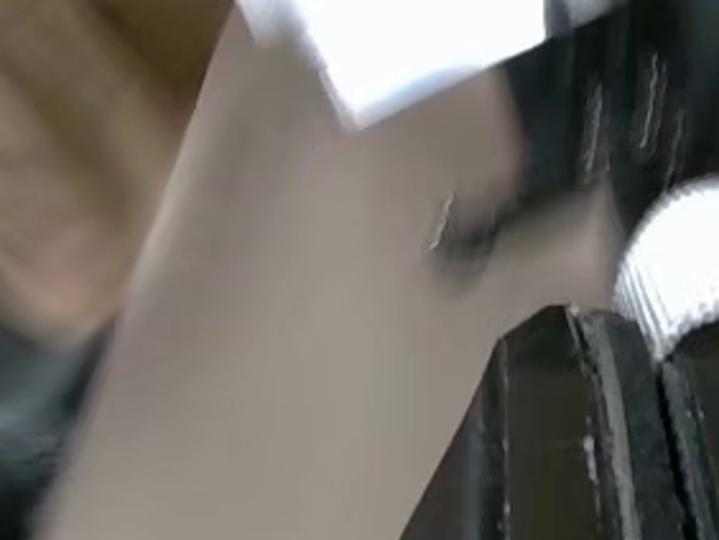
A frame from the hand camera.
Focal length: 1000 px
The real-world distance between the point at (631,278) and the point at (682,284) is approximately 0.4 centimeters.
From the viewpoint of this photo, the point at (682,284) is 8.4 centimeters away.
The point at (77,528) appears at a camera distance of 26.3 centimeters.
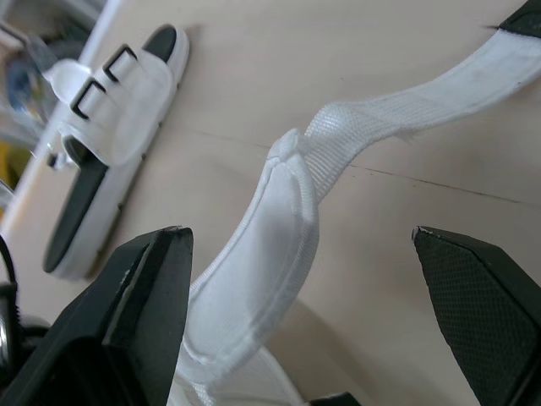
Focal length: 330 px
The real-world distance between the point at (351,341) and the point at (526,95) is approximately 11.5 centimeters.
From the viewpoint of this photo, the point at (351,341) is 13.2 centimeters away.
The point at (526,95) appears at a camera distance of 12.3 centimeters.
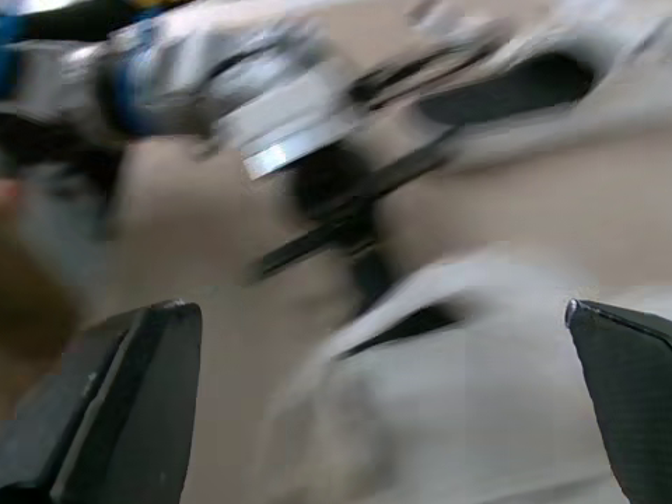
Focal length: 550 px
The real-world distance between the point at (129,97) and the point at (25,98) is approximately 7.1 centimeters.
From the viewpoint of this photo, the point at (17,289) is 91.4 centimeters away.
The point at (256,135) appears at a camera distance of 24.5 centimeters.
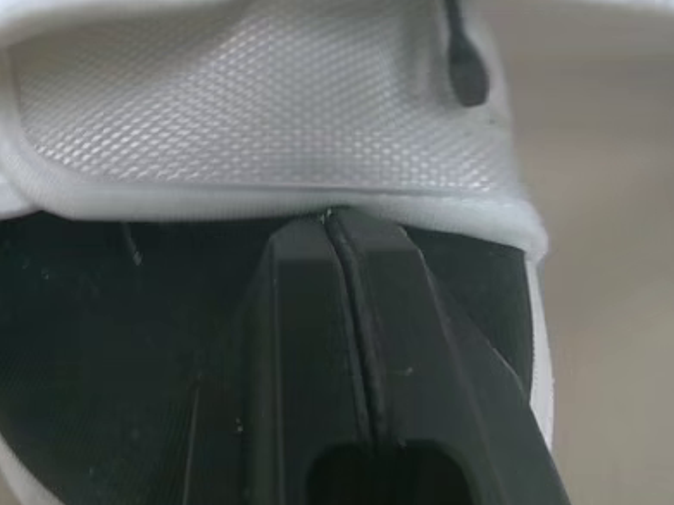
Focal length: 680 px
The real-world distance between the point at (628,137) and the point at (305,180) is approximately 8.8 centimeters.
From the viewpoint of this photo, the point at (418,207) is 9.6 centimeters away.
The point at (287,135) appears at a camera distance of 9.2 centimeters.
